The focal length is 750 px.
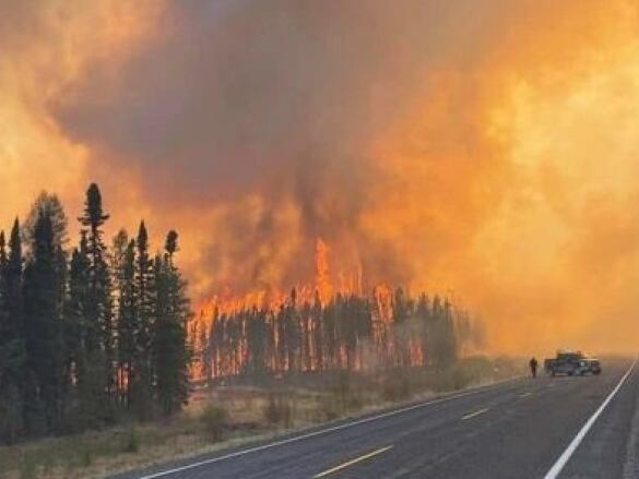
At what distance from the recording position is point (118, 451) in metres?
29.4

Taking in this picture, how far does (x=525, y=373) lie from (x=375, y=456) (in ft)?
204

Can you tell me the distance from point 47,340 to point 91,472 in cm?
3776

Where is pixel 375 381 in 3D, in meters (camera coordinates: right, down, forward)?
(4.41, 11.22, 58.97)

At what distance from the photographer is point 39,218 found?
196 feet

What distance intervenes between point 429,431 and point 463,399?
16.3 metres

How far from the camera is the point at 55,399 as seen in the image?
56.3 metres

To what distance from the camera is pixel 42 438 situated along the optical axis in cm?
5231

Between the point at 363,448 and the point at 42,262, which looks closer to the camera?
the point at 363,448

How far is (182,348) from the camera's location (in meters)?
68.1

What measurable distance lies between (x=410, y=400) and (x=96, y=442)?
58.0ft

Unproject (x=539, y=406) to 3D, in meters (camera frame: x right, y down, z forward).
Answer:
(9.15, 6.97, 30.87)

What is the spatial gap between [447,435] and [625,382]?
3431 cm

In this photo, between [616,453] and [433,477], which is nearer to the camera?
[433,477]

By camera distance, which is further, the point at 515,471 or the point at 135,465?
the point at 135,465

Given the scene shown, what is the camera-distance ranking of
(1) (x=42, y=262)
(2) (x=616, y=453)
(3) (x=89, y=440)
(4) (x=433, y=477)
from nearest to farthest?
(4) (x=433, y=477), (2) (x=616, y=453), (3) (x=89, y=440), (1) (x=42, y=262)

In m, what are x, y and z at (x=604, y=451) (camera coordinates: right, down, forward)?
(6.45, 4.80, 16.71)

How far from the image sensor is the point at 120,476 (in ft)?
56.8

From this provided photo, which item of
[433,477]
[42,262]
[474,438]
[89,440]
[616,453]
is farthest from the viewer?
[42,262]

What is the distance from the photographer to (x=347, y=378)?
44.6m

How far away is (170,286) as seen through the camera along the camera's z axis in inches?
2731

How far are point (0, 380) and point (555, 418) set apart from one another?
148 ft

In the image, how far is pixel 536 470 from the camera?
13.9 m
